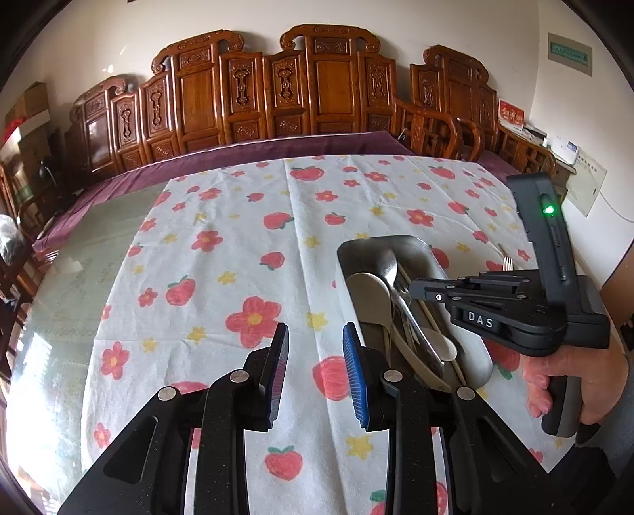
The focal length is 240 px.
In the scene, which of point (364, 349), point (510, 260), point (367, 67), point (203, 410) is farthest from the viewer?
point (367, 67)

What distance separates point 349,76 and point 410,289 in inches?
49.66

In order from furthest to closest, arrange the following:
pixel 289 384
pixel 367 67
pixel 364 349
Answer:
pixel 367 67 > pixel 289 384 > pixel 364 349

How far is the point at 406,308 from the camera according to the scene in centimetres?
25.9

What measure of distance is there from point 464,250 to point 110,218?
82.1cm

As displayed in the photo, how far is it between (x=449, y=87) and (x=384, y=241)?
4.767 feet

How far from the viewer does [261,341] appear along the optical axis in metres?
0.263

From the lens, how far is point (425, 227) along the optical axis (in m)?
0.407

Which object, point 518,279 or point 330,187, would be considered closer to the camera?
point 518,279

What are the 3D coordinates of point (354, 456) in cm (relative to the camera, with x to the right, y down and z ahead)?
(3.5, 17.5, 17.8)

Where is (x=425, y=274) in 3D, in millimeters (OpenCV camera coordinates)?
(144, 6, 301)

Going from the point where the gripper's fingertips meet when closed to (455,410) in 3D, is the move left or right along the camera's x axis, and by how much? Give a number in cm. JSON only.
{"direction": "right", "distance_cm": 4.3}

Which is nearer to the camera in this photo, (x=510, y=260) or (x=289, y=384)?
(x=289, y=384)

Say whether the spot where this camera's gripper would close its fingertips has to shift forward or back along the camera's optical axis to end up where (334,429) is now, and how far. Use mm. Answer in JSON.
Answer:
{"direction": "forward", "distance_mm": 67}

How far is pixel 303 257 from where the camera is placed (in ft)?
1.158

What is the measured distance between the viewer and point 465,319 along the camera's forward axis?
13.3 centimetres

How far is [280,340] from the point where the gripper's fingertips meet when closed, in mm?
28

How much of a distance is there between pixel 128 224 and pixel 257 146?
748 mm

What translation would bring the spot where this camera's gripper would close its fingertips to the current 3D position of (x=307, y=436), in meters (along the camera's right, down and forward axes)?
(-0.008, 0.124, 0.062)

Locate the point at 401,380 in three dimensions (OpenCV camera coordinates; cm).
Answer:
(2.9, 3.8, 7.4)

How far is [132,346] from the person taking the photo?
0.246 meters

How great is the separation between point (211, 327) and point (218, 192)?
341 millimetres

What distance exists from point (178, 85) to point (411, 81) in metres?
1.274

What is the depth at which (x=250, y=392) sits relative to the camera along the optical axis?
0.075 m

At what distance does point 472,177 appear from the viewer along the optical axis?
0.589m

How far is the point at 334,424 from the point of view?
0.659 ft

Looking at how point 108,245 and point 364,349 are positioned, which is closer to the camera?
point 364,349
